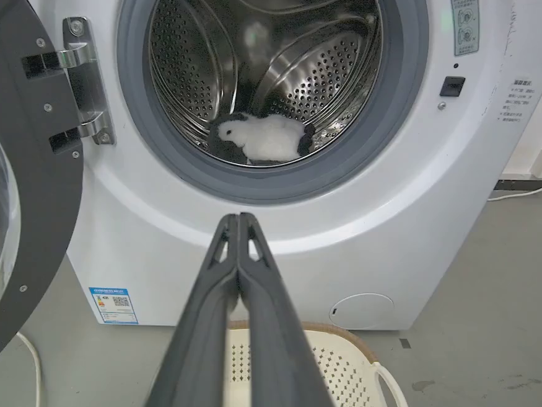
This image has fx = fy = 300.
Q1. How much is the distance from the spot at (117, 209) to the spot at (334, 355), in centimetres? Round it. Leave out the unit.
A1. 39

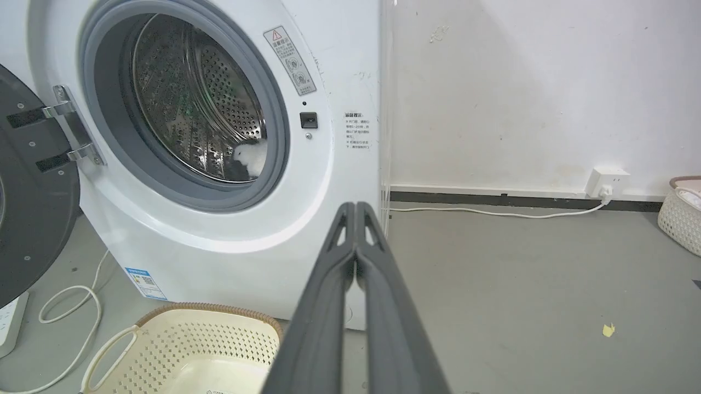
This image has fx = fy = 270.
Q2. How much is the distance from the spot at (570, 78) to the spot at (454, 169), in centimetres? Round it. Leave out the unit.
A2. 39

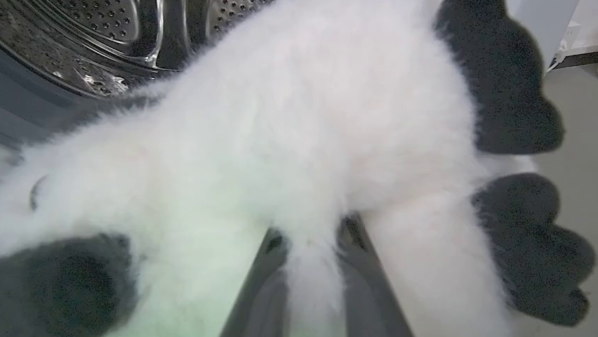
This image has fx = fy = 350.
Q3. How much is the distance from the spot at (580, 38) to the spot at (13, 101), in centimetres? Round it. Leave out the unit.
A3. 134

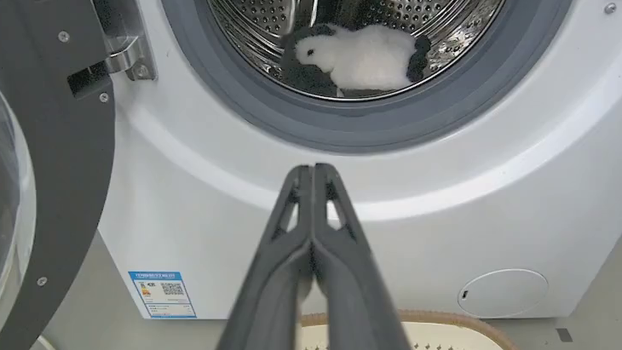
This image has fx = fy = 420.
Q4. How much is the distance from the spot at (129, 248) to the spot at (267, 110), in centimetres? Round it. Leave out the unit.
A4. 26

